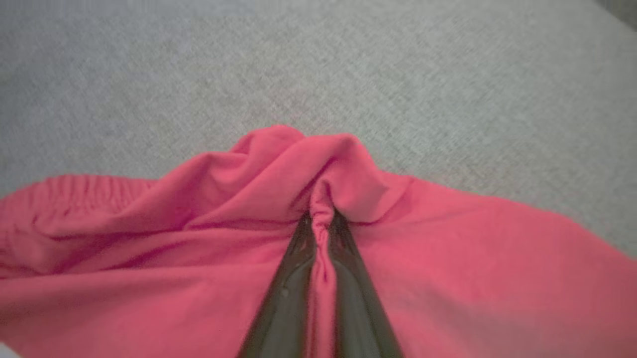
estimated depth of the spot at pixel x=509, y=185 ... 10.6 centimeters.
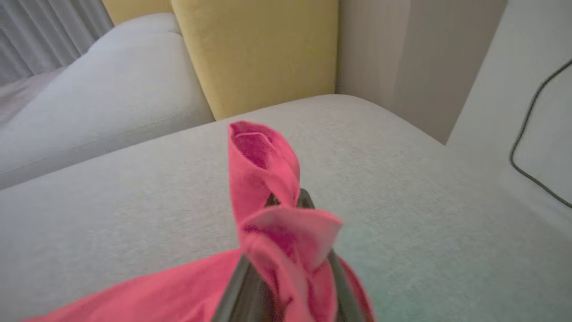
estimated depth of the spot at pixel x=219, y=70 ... 43.4 centimeters.
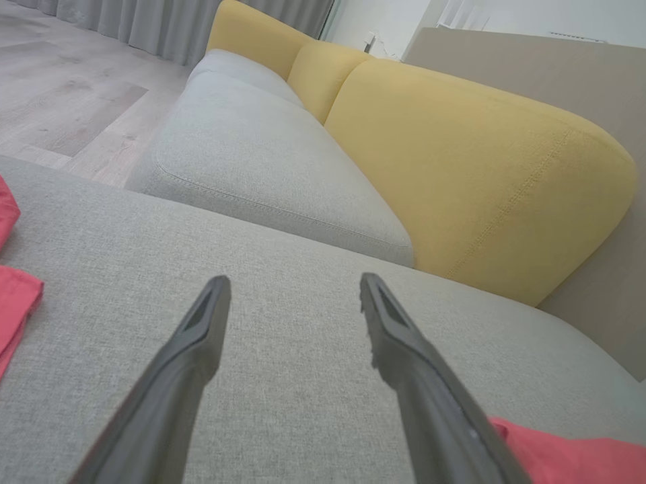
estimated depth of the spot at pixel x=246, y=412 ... 18.2 centimeters.
